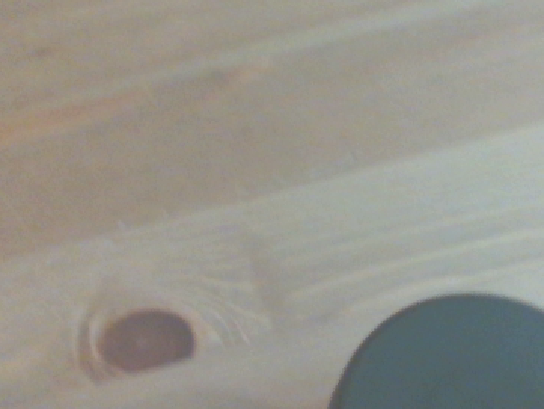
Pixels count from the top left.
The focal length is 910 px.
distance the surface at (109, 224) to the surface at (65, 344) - 1.7 in
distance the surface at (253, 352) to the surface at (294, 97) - 3.6 in
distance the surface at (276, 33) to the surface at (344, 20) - 1.0 in
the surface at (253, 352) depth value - 12.1 in
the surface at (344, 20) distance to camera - 13.2 in
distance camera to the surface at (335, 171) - 12.7 in
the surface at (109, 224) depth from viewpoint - 12.5 in
